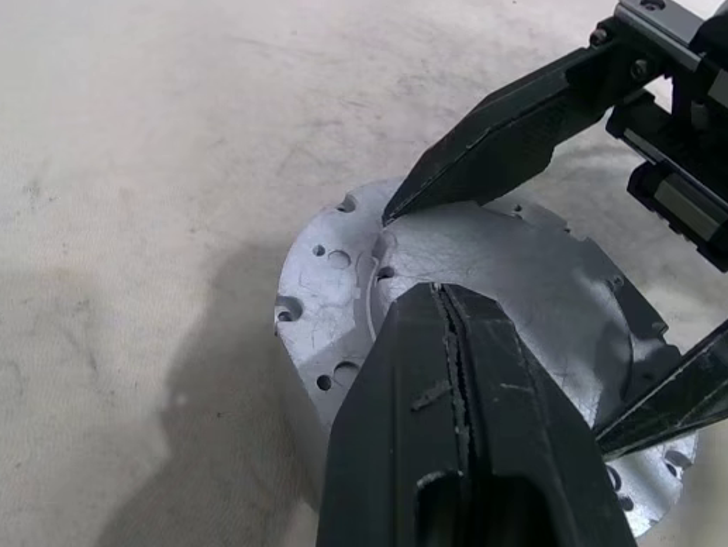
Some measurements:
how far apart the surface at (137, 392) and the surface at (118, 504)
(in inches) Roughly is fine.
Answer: Straight line: 1 in.
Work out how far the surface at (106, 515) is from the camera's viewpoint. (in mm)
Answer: Close to 111 mm.
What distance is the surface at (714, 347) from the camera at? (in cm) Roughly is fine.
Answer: 10 cm or so.
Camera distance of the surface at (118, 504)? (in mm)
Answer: The surface at (118, 504) sits about 112 mm away.
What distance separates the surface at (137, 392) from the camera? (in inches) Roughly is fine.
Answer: The depth is 5 in.
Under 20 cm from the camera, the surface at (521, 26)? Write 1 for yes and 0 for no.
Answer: 0
